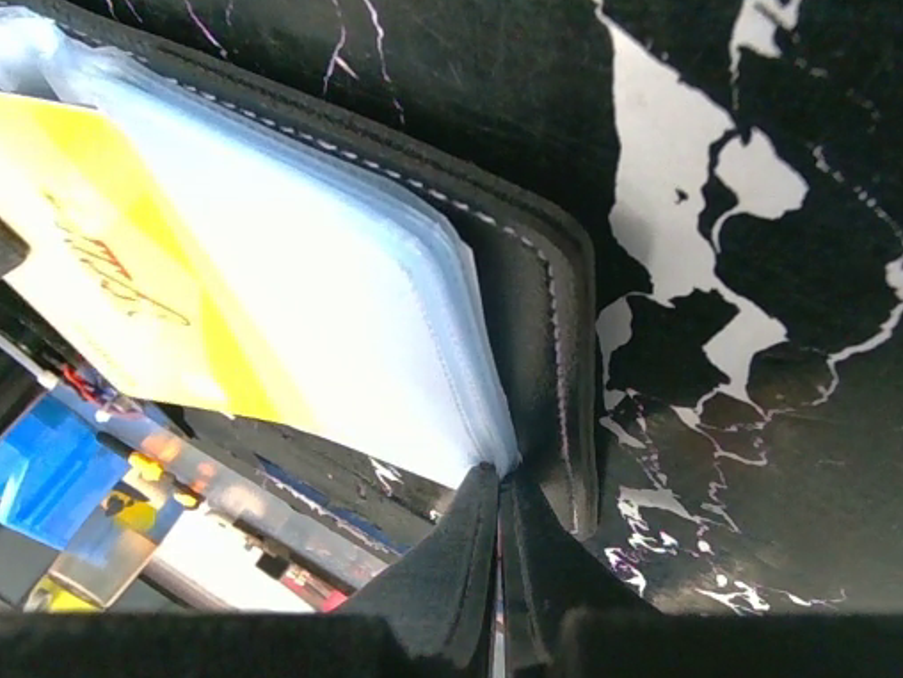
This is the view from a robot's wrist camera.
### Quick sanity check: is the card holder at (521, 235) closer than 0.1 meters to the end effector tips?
yes

